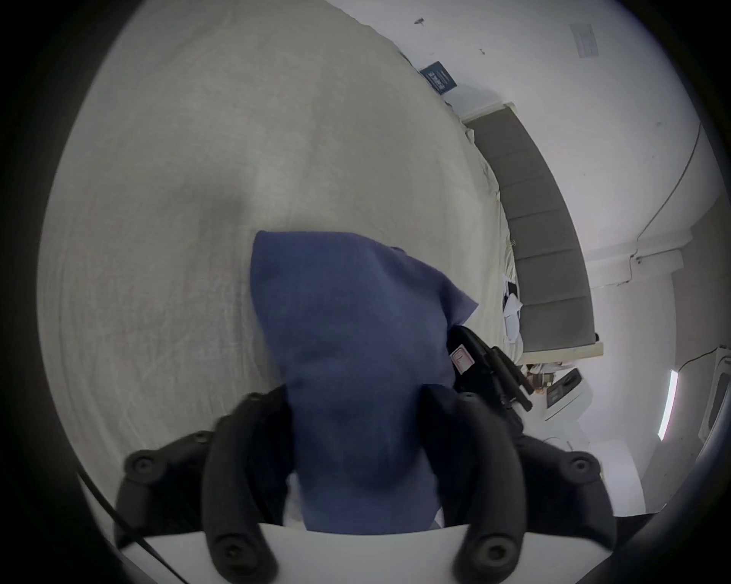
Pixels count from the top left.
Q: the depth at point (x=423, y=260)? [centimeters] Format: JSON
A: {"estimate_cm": 21.8}
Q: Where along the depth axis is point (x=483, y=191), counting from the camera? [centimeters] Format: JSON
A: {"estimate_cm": 54.3}
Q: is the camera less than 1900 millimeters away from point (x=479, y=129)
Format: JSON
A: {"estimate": true}
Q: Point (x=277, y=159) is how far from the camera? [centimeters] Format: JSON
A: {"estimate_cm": 10.9}
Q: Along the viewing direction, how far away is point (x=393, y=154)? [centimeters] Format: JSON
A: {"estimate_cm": 20.8}
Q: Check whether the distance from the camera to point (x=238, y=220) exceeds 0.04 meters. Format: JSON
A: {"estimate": true}
